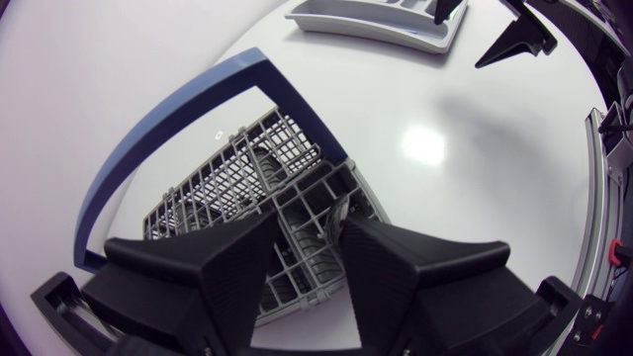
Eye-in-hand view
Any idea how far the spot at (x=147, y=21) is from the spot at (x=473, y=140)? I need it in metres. The distance is about 0.718 metres.
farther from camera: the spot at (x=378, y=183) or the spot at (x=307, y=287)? The spot at (x=378, y=183), by depth.
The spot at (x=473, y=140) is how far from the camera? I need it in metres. Depth: 0.220 metres.
